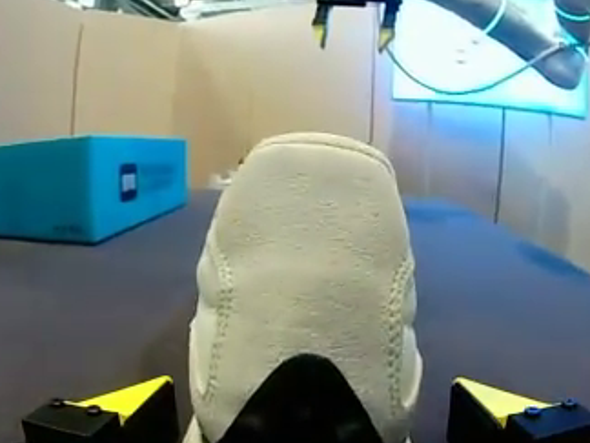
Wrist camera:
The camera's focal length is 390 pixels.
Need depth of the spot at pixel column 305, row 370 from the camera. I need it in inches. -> 2.6 in
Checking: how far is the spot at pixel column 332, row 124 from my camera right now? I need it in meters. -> 2.371 m
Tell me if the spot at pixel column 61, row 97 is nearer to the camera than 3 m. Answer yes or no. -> yes
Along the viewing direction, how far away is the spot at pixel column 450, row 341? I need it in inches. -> 9.4 in
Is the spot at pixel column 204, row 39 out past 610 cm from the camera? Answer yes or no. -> no
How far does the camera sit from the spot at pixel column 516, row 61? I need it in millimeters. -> 1606 mm
